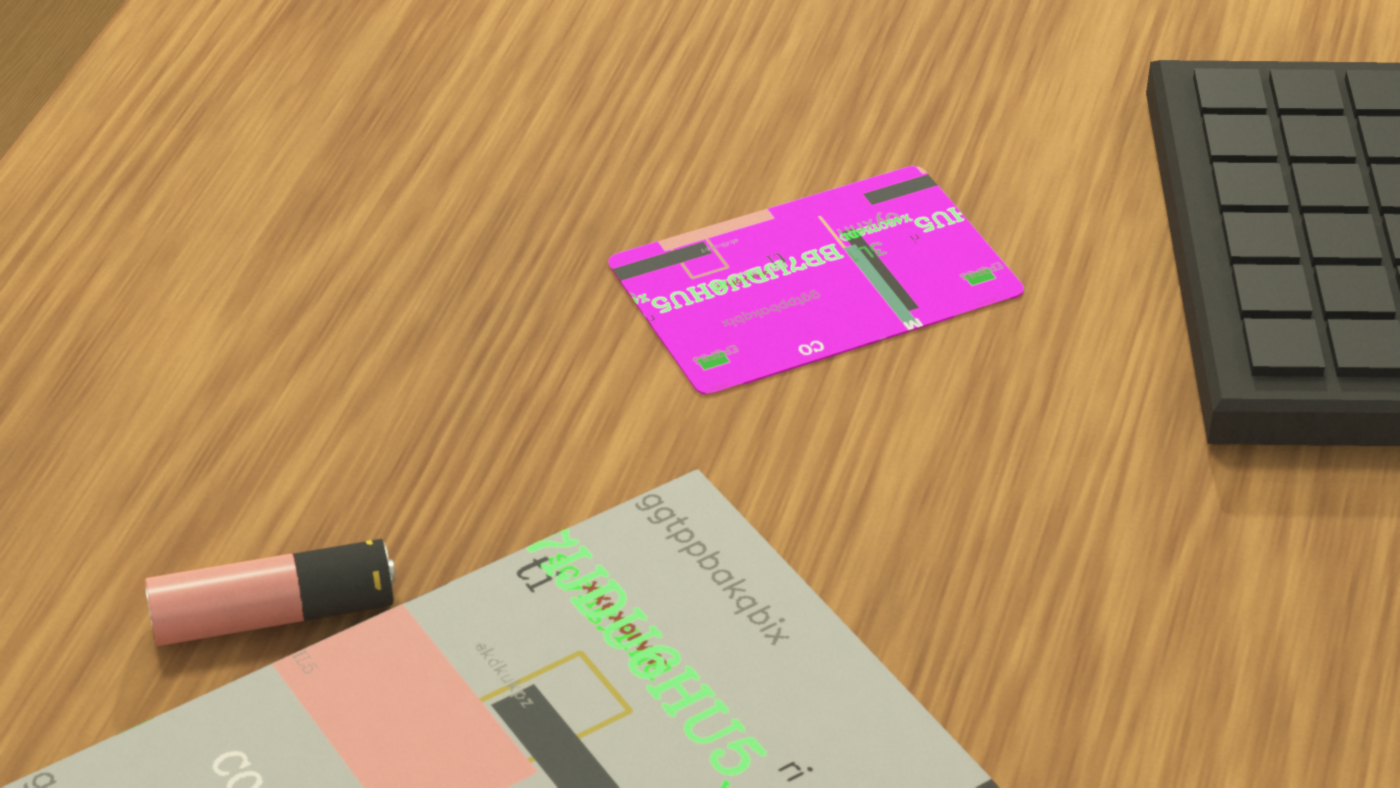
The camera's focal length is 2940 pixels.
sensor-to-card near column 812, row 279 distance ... 27.5 in
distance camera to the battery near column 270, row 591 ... 23.9 in
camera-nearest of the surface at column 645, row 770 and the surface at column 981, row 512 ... the surface at column 645, row 770
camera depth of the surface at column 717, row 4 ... 30.8 in
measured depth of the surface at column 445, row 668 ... 22.4 in
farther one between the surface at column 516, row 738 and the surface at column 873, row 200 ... the surface at column 873, row 200
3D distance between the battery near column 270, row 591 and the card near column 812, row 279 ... 6.4 in
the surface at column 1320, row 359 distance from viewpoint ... 25.8 in
